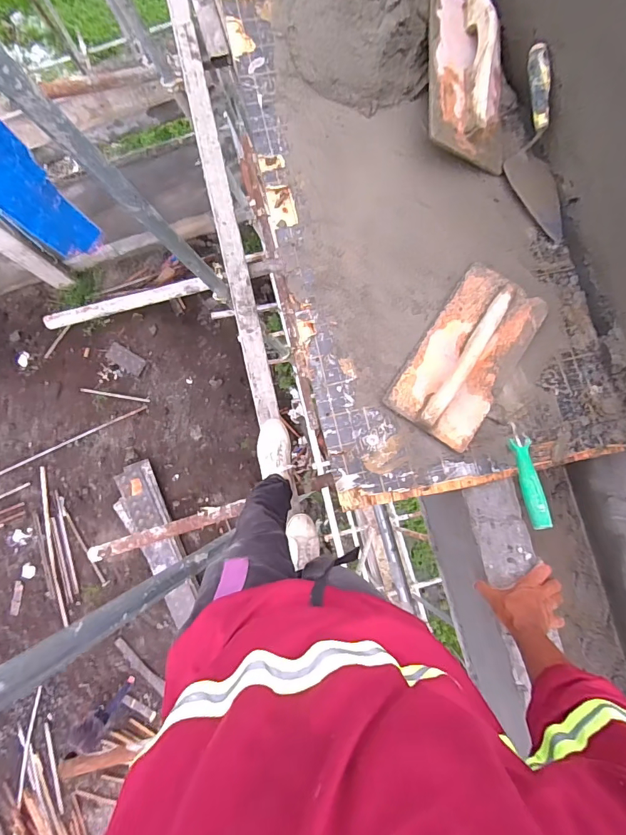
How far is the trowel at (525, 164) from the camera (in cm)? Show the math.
Edges: (539, 42), (553, 243)
Actual span: about 35.4 cm
Apparent span = sqrt((553 - 539)^2 + (243 - 42)^2) = 201 px
Focal length: about 420 px
Distance from the camera = focal length * actual span / apparent span = 420 * 35.4 / 201 = 74.0 cm
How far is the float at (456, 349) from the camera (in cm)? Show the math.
Edges: (511, 281), (421, 429)
Actual span: about 28.4 cm
Apparent span = sqrt((511 - 421)^2 + (429 - 281)^2) = 173 px
Distance from the camera = focal length * actual span / apparent span = 420 * 28.4 / 173 = 68.9 cm
